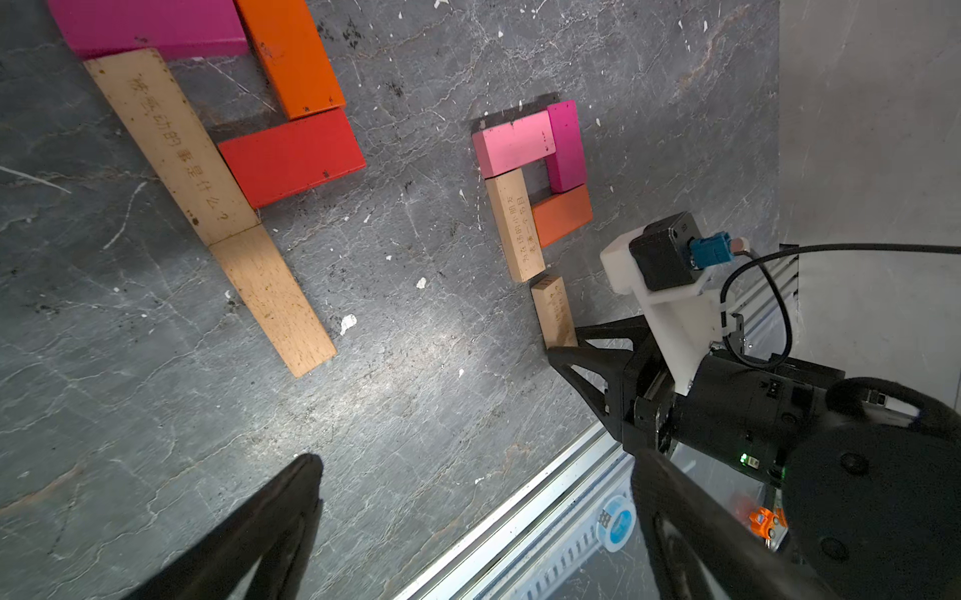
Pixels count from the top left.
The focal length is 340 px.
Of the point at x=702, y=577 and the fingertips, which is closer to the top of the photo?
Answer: the fingertips
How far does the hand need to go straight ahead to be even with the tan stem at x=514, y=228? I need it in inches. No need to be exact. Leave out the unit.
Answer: 7
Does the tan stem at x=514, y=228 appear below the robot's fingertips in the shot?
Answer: no
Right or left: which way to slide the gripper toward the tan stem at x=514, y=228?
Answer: right
